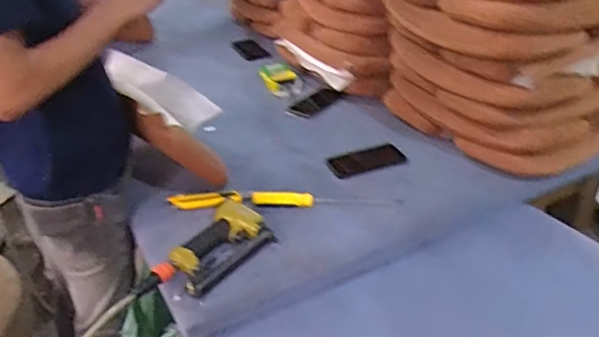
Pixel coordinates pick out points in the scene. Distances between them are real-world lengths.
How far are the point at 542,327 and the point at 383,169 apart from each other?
48.0 cm

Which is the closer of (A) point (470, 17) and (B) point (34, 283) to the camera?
(A) point (470, 17)

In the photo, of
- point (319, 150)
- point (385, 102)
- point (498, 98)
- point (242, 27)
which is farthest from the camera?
point (242, 27)

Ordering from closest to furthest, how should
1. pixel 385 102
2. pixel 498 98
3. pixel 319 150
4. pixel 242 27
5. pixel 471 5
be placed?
1. pixel 471 5
2. pixel 498 98
3. pixel 319 150
4. pixel 385 102
5. pixel 242 27

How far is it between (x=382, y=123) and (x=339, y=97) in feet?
0.648

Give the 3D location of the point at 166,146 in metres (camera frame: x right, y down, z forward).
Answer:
(-0.243, -0.039, 1.019)

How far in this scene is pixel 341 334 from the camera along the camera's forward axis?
0.857 m

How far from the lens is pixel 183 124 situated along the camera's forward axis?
109.4 cm

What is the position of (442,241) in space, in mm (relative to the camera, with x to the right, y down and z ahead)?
(255, 129, 994)

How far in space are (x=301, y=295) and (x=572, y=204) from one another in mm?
803

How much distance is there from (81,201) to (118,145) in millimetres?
131

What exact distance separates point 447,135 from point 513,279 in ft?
1.524

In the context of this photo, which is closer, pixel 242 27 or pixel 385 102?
pixel 385 102

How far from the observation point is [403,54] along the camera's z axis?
51.42 inches

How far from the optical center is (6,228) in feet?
6.226

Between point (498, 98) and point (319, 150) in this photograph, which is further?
point (319, 150)

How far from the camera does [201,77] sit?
151.9 centimetres

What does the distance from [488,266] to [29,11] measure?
836 mm

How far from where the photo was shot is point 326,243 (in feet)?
3.285

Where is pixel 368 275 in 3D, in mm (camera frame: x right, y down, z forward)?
(116, 178, 935)

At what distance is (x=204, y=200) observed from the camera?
1089 millimetres

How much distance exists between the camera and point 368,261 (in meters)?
0.961

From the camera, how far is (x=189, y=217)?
1084 millimetres
